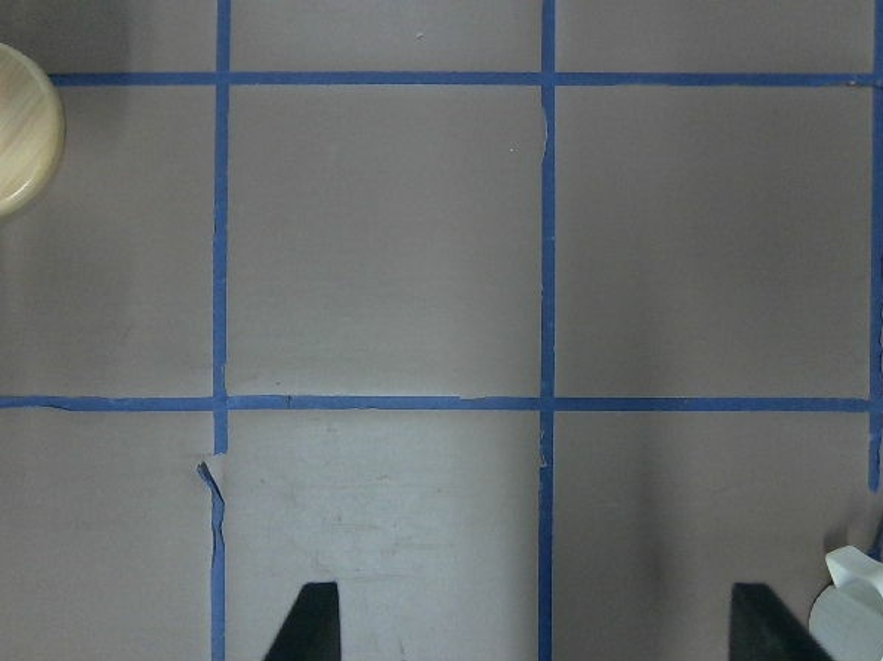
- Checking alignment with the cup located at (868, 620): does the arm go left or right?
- right
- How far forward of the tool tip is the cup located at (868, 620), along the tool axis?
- 26.0 cm
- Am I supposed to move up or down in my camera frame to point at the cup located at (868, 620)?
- down
